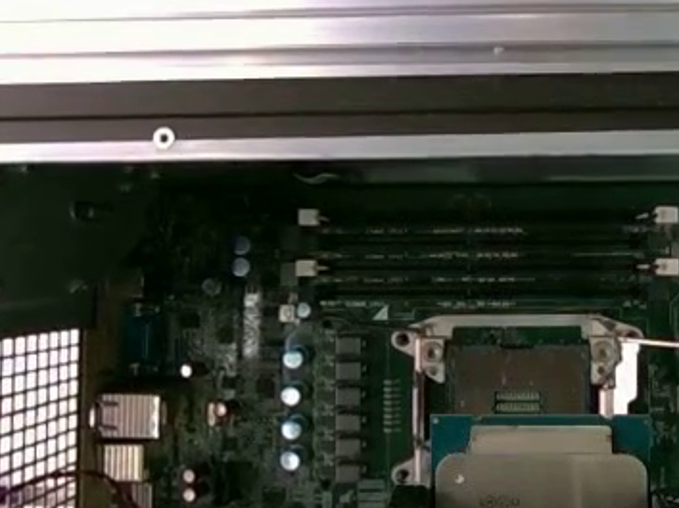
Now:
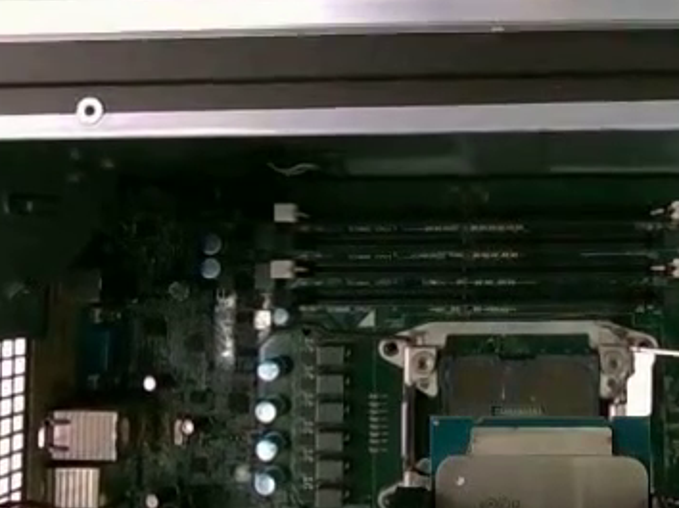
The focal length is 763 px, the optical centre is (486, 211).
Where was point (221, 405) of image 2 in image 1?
[250, 390]
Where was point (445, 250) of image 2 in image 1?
[452, 250]
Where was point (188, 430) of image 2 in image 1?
[221, 412]
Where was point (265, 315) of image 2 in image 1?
[289, 309]
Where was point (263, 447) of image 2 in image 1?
[288, 427]
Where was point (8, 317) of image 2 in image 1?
[65, 310]
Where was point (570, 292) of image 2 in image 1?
[564, 288]
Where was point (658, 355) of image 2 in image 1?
[643, 345]
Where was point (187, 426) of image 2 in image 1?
[219, 409]
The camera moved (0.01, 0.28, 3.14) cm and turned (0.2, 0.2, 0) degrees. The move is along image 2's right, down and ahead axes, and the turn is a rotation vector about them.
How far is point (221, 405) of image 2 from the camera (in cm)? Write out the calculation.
In image 1: (250, 390)
Lens distortion: small
Corrected for the turn = (250, 390) rotated by (-0.2, -0.2, 0) degrees = (247, 393)
Parallax in x = 247 − 221 = 26 px
Pixels from centre = 247 − 486 = -239 px
Depth = (focal length × move right − pixels from centre × move ahead) / parallax = (763 × 0.01 − (-239) × 3.14) / 26 = (7.63 − (-750.46)) / 26 = 758.09 / 26 = 29.2 cm
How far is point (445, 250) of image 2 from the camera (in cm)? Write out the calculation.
In image 1: (452, 250)
Lens distortion: small
Corrected for the turn = (452, 250) rotated by (-0.2, -0.2, 0) degrees = (449, 253)
Parallax in x = 449 − 445 = 4 px, too small to triangulate
Depth ≈ 28.5 cm
